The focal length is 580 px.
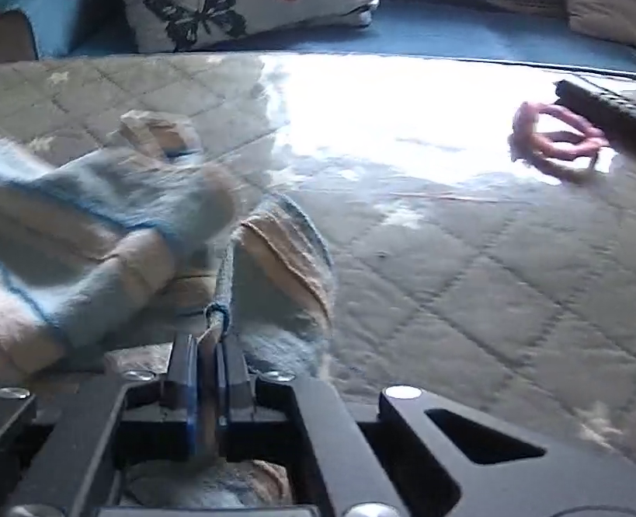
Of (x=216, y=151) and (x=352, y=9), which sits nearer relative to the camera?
(x=216, y=151)

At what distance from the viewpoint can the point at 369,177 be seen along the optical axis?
1.132 ft

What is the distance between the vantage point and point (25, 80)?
1.450 feet

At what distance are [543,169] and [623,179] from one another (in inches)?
2.47

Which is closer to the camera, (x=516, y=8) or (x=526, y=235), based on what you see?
(x=526, y=235)

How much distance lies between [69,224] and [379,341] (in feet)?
0.480

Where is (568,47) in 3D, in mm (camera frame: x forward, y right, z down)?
(1410, 713, -549)

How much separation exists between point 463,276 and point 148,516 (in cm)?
24.9

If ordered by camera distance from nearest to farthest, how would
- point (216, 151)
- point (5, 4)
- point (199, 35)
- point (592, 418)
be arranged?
point (592, 418) < point (216, 151) < point (5, 4) < point (199, 35)

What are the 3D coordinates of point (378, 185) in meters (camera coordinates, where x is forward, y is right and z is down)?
(0.340, 0.036, -0.042)

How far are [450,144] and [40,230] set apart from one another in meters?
0.262

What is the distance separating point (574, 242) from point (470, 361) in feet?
0.368

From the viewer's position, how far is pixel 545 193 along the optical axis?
34.3 centimetres

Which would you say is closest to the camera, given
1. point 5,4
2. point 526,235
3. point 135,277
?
point 135,277

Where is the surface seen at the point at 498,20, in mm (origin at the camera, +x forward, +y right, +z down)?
(1499, 542, -653)

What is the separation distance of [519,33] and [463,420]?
1.587m

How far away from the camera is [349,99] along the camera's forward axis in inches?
16.43

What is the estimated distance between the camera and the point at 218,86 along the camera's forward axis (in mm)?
427

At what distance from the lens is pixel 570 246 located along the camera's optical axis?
1.005 feet

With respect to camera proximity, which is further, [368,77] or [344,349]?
[368,77]

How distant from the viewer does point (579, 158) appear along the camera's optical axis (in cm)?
37.3

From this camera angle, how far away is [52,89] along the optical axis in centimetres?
42.6

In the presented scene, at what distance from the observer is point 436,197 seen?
33.4 centimetres
